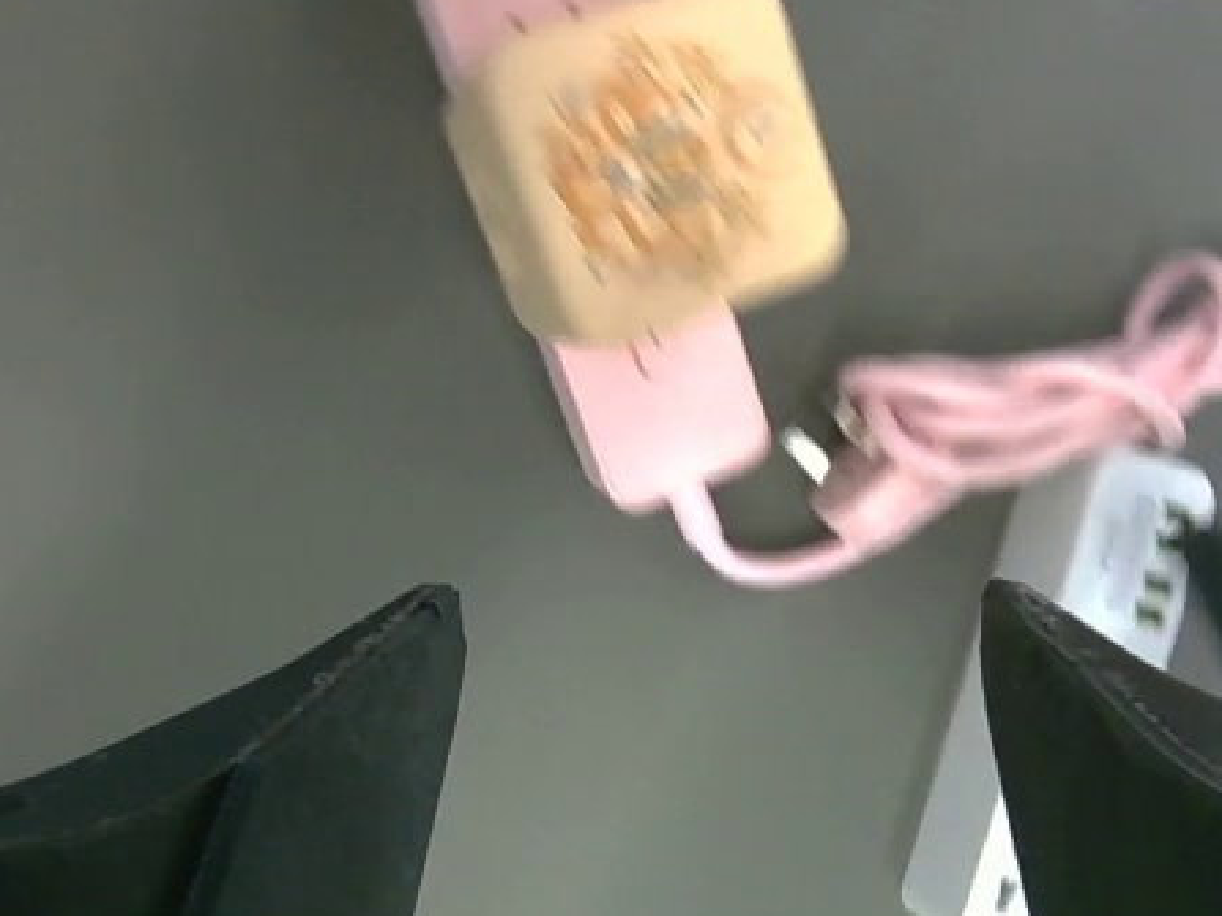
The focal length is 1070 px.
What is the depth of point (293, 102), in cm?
24.3
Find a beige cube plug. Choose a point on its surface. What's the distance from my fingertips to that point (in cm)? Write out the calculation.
Where the fingertips would meet: at (717, 609), depth ≈ 14.9 cm
Beige cube plug: at (638, 149), depth ≈ 18.6 cm
Forward = object depth − fingertip depth = 18.6 − 14.9 = 3.7 cm
Right of the fingertips ≈ -1.4 cm
Down from the fingertips ≈ -7.5 cm
Distance = √(forward² + right² + down²) = √(3.7² + (-1.4)² + (-7.5)²) = 8.5 cm
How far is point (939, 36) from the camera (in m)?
0.302
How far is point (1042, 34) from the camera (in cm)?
31.5
